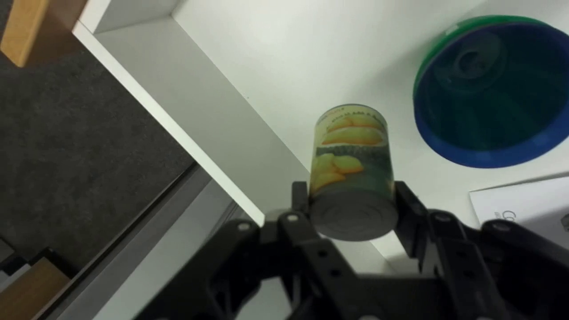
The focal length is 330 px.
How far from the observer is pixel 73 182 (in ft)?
5.648

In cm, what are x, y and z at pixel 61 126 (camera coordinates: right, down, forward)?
(-104.7, -16.4, 152.5)

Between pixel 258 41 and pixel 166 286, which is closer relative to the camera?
pixel 166 286

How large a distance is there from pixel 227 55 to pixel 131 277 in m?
0.222

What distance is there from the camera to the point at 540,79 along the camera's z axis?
190 mm

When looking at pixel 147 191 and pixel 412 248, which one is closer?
pixel 412 248

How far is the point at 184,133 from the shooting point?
25.3cm

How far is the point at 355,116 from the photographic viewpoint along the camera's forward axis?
171mm

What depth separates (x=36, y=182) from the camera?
182.6 centimetres

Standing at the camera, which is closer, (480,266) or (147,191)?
(480,266)

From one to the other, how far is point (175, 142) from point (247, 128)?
45.65 inches

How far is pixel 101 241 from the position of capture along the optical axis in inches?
76.79

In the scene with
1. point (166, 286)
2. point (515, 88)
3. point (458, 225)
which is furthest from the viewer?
point (515, 88)

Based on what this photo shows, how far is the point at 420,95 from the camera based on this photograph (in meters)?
0.179

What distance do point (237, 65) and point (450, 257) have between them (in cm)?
26.6

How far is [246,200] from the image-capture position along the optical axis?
0.270 meters

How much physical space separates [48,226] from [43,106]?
94.3 cm

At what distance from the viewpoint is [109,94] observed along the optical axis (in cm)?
135.9

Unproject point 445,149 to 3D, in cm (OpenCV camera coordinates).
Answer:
(9.5, -0.7, 19.5)

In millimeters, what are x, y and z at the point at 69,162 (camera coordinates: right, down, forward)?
(-1087, 5, 1642)

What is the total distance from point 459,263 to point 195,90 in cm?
24.6

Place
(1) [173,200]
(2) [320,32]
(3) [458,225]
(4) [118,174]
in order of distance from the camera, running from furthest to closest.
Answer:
1. (4) [118,174]
2. (1) [173,200]
3. (2) [320,32]
4. (3) [458,225]
